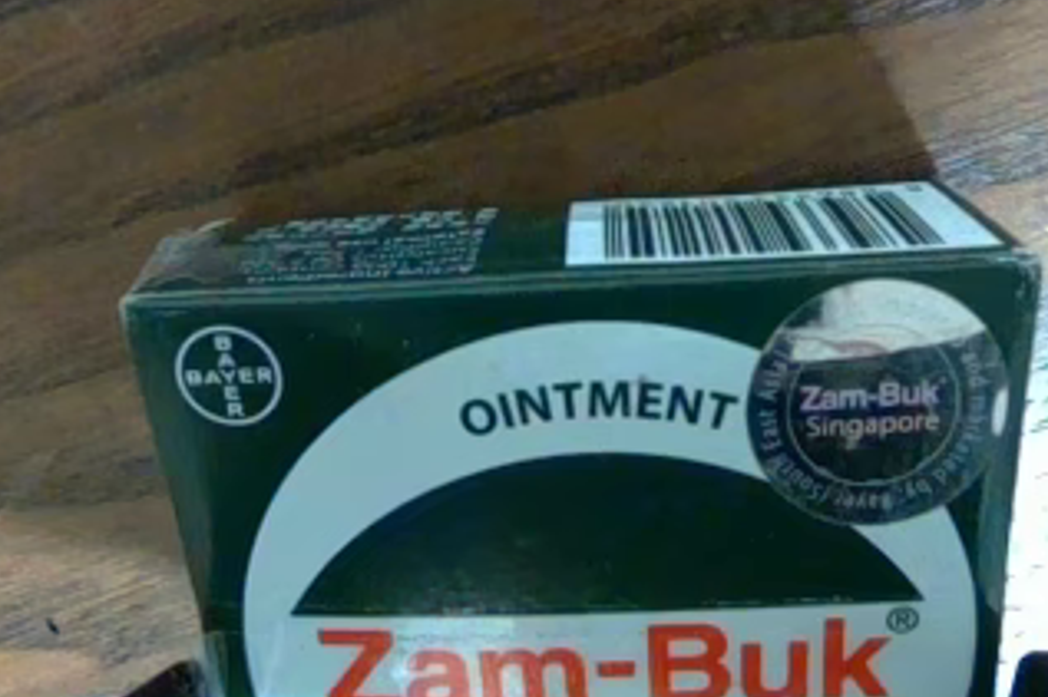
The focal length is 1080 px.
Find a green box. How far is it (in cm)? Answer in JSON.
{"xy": [590, 497], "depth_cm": 7.8}
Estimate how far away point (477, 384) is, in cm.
7.6
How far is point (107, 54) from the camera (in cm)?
9.2
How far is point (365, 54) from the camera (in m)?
0.092
